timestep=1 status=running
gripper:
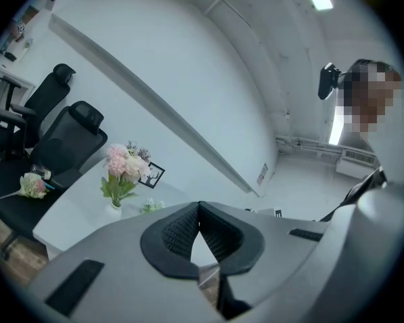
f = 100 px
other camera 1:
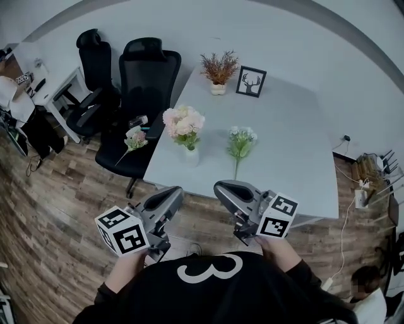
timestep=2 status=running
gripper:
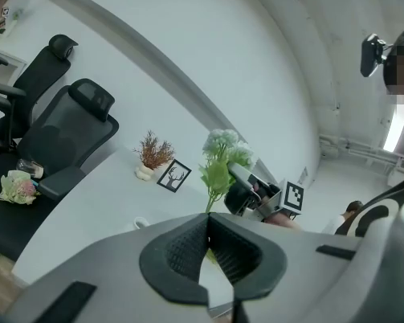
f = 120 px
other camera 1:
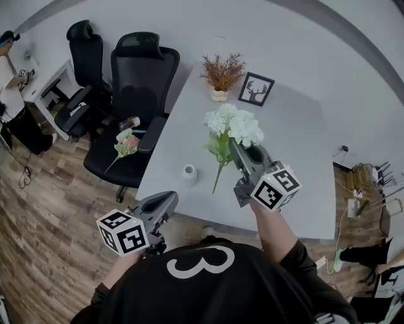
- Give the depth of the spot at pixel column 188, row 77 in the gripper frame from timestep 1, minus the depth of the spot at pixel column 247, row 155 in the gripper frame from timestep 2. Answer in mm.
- 628 mm
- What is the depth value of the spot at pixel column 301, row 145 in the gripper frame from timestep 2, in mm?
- 1688 mm
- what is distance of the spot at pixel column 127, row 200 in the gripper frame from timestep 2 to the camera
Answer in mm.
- 419 mm
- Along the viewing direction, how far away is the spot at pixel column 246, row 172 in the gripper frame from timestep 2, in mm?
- 245 mm
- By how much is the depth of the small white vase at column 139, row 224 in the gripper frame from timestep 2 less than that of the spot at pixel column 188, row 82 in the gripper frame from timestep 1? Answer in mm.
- 694 mm
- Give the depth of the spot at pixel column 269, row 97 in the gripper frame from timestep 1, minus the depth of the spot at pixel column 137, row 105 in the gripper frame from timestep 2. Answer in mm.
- 808 mm
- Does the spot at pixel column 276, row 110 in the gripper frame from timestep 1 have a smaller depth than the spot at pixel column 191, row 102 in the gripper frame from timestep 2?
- no
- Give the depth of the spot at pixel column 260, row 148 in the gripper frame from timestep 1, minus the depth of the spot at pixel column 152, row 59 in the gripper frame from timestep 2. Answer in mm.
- 1301 mm
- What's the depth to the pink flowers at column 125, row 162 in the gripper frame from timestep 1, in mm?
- 217 mm
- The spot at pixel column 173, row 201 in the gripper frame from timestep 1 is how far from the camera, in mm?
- 867 mm
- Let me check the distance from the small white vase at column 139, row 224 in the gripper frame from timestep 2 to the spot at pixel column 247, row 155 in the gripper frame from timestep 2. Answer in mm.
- 272 mm
